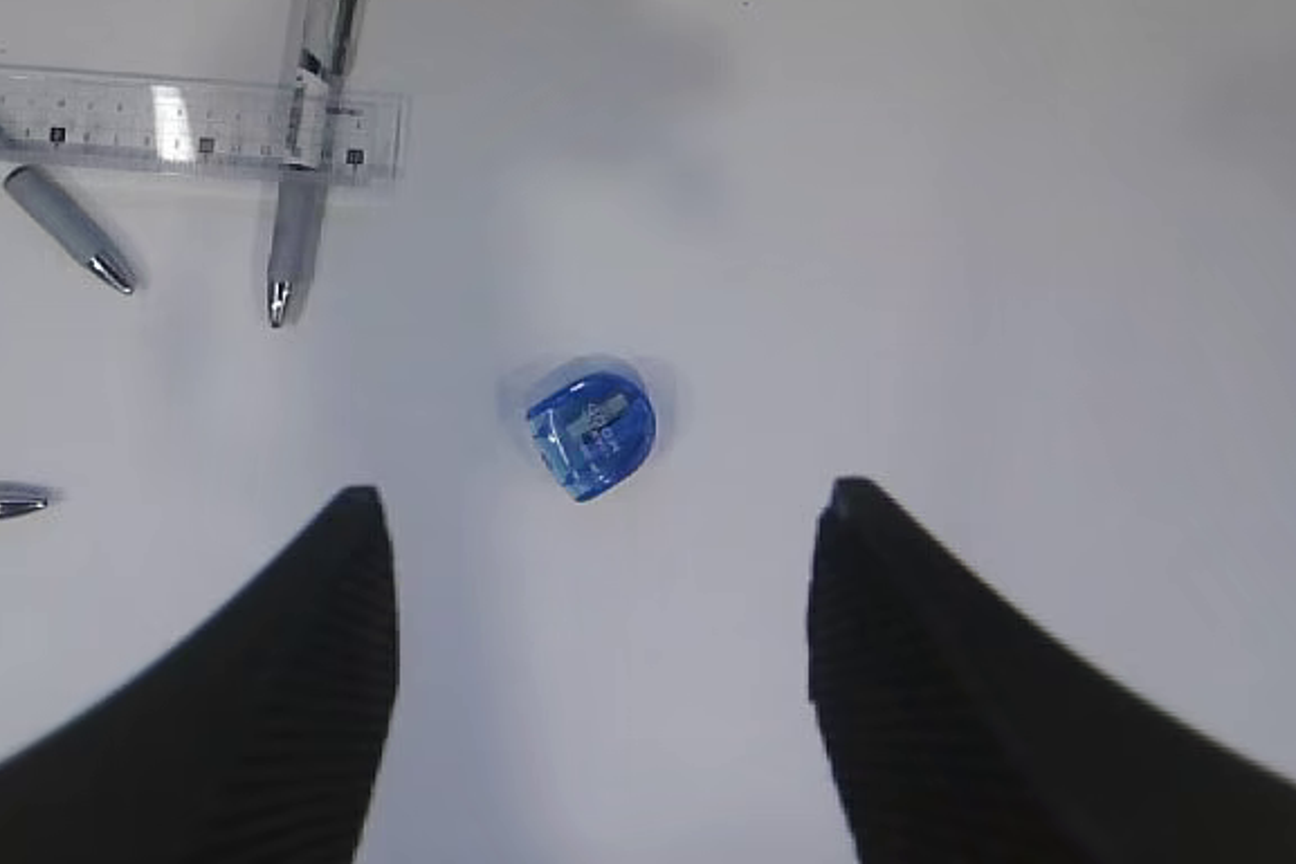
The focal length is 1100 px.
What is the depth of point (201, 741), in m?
0.072
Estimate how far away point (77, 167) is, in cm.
38.5
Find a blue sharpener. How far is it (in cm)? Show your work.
Position in the image: (589, 432)
Edges: (545, 461), (651, 398)
Size in the image = √((651 − 545)² + (461 − 398)²) = 123 px
Actual size ≈ 4.1 cm
Distance from the camera = focal length × actual size ÷ size in the image = 1100 × 4.1 ÷ 123 = 36.7 cm
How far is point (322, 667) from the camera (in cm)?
9.2
